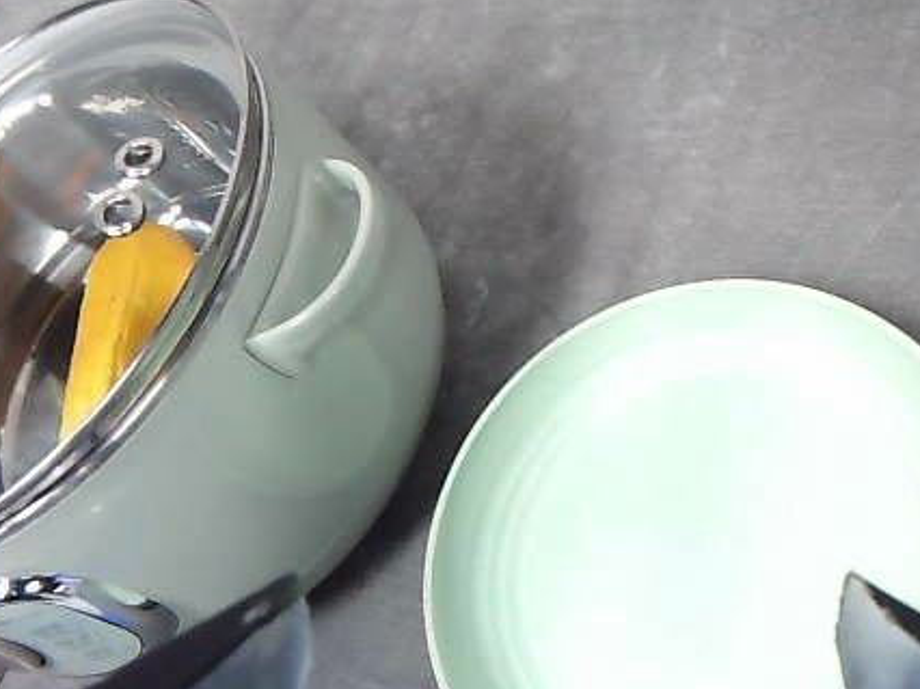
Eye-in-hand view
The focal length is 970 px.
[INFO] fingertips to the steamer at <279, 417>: 222 mm.
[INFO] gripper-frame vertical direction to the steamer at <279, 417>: Down.
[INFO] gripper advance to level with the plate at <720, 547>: 189 mm.
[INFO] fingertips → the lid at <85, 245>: 396 mm.
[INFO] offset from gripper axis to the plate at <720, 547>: Right by 52 mm, then down by 97 mm.
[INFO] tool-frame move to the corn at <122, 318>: Left by 183 mm, then down by 36 mm, then forward by 268 mm.
